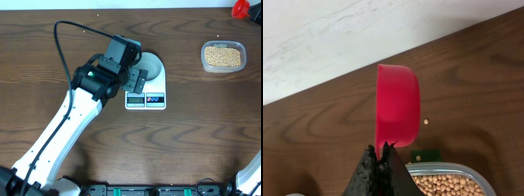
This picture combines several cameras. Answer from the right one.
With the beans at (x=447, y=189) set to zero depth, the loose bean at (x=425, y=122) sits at 7.9 centimetres.
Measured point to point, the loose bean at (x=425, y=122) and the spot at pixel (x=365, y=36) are 18.0 centimetres apart.
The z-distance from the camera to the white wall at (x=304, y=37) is 30.7 centimetres.
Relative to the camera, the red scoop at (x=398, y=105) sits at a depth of 10.1 centimetres.
